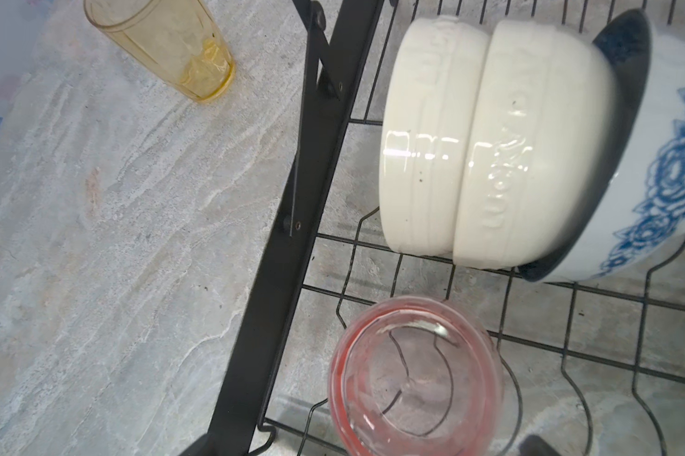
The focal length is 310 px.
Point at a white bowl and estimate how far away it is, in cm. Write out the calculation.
Position in the image: (438, 66)
Edges: (382, 127), (467, 142)
Span in pixels = √((467 - 382)² + (142 - 127)²) = 86 px
True span ≈ 3.4 cm
Depth = focal length × true span / span in pixels = 310 × 3.4 / 86 = 12.3 cm
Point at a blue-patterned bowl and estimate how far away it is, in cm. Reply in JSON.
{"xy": [673, 87], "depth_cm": 10.4}
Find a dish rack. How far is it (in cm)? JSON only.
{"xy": [645, 381], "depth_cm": 18.6}
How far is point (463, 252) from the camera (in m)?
0.149
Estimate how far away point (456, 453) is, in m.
0.102
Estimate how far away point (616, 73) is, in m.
0.118
